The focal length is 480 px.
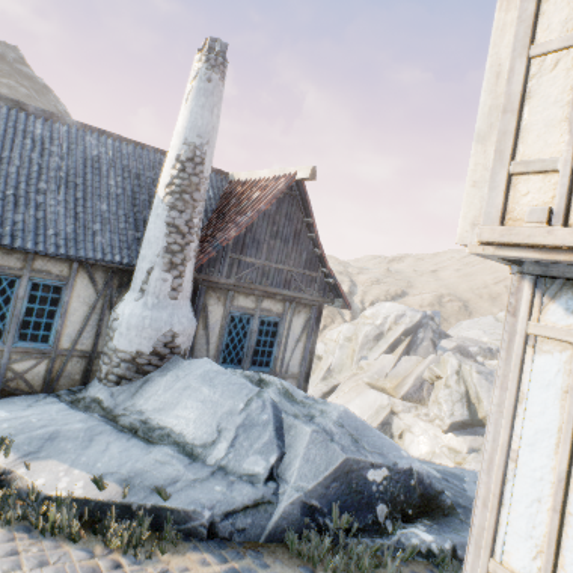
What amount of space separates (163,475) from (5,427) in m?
2.67

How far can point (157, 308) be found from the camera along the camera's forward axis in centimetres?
936

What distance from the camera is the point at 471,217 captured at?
3902 mm

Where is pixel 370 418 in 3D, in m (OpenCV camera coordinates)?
(5.48, 8.67, 34.41)

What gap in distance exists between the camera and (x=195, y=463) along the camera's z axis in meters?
7.35

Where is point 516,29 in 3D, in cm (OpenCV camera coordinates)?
(178, -202, 369)

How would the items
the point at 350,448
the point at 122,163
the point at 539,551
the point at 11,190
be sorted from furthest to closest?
the point at 122,163, the point at 11,190, the point at 350,448, the point at 539,551

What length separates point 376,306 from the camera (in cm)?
4476

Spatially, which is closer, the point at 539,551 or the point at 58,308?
the point at 539,551

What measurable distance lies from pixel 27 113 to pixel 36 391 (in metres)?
6.05

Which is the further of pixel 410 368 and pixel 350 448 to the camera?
pixel 410 368

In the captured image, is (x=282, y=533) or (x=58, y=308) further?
(x=58, y=308)

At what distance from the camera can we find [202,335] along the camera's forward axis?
1089cm

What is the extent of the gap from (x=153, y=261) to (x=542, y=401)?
24.0ft

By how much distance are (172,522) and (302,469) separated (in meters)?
1.94

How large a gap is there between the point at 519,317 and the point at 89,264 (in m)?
8.20

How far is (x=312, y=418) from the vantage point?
825 cm

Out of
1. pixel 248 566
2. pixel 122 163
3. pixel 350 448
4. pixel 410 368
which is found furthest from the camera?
pixel 410 368

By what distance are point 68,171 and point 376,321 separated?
34740 millimetres

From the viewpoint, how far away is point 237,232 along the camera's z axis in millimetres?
10501

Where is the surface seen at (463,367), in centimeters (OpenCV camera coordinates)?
(1178, 519, 3441)

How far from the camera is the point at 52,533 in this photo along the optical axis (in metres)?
5.73

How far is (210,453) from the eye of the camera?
24.9 ft
